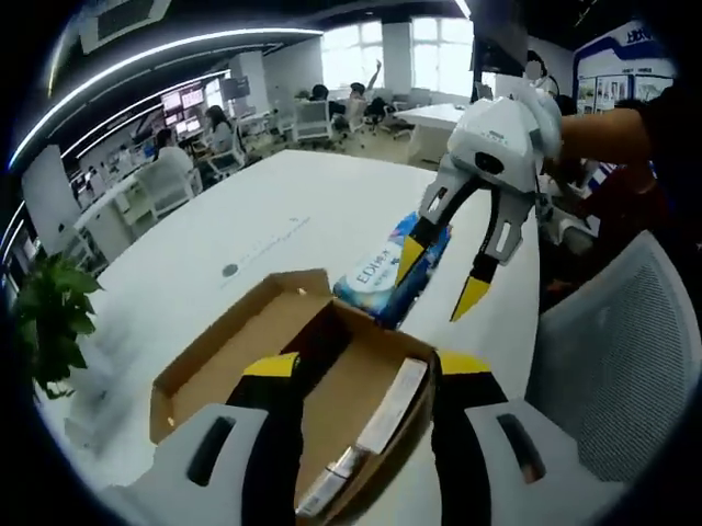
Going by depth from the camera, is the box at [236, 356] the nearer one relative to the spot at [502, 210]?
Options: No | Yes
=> No
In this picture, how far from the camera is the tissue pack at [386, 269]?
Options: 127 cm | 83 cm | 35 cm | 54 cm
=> 35 cm
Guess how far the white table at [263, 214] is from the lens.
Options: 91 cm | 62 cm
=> 62 cm
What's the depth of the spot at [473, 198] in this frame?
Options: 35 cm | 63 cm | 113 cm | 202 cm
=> 63 cm
